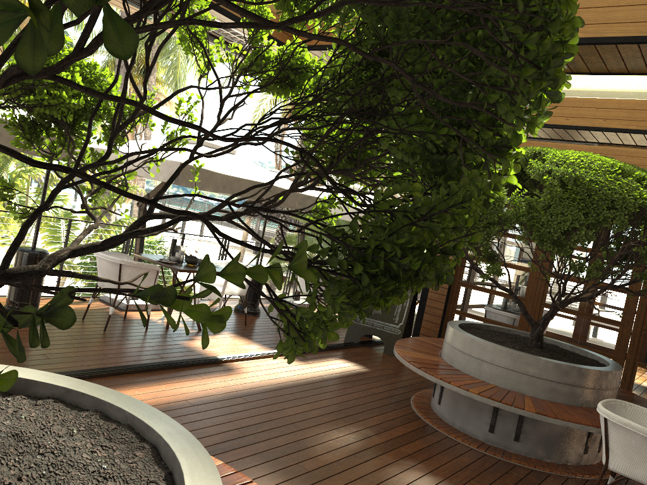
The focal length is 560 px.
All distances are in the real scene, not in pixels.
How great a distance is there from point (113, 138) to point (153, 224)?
2165 inches

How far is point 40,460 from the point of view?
1531mm

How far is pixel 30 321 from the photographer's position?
1.29ft

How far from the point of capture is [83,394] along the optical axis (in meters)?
2.01

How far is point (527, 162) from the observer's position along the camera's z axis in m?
4.82

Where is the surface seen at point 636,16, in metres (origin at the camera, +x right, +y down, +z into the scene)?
(1.78, -1.23, 3.19)

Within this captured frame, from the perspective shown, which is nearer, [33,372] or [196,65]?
[33,372]

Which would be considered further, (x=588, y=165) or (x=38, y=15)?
(x=588, y=165)

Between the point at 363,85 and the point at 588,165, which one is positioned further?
the point at 588,165

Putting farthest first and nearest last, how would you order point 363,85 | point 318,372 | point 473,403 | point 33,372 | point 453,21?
point 318,372
point 473,403
point 33,372
point 363,85
point 453,21

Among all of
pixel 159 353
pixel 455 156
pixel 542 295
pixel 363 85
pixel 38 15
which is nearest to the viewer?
pixel 38 15

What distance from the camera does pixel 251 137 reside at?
1.05 metres

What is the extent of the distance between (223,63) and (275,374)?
3.92 m

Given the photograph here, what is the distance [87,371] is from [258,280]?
15.0 ft

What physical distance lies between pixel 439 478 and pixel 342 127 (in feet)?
9.86

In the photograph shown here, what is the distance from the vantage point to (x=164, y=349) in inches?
224

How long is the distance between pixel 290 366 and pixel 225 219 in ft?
14.7

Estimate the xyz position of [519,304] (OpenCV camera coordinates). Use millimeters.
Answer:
(1847, 686, 5273)

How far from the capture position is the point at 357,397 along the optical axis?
541cm

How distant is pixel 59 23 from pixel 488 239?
4.39 meters

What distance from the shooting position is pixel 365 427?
464cm

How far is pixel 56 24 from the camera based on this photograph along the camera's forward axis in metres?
0.27

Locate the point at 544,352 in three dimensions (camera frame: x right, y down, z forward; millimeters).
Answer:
(2020, 1106, 5123)
